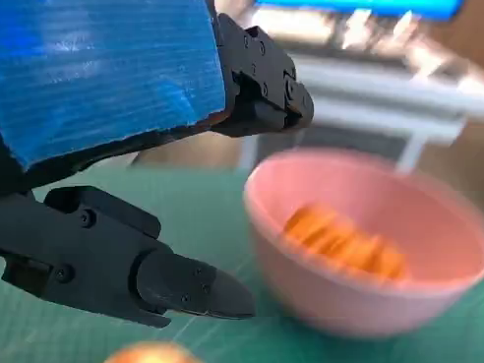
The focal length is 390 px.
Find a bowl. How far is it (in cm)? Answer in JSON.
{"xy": [449, 246], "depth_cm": 33.1}
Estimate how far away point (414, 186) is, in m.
0.376
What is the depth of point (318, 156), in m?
0.387
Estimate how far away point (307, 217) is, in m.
0.328
